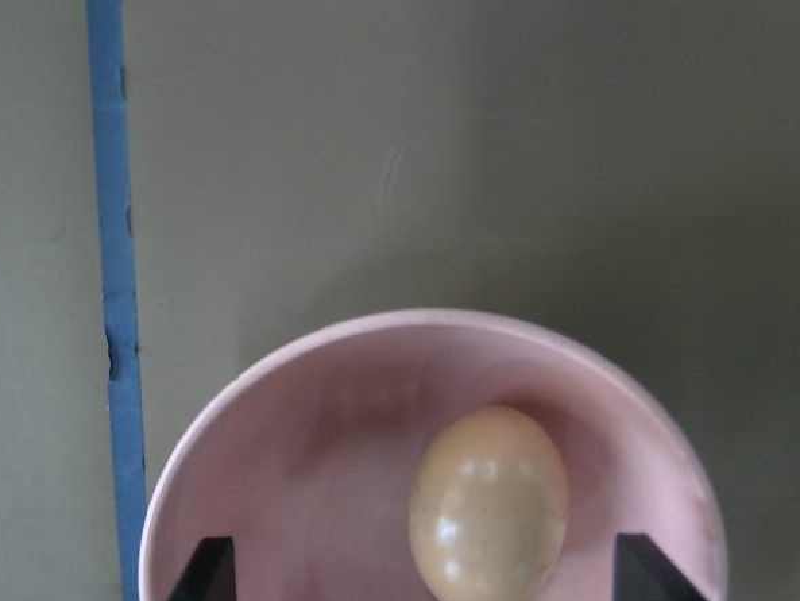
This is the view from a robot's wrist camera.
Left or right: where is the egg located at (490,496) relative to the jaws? Right, I think.
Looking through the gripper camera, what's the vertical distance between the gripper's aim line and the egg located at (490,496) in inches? Roughly 0.6 inches up.
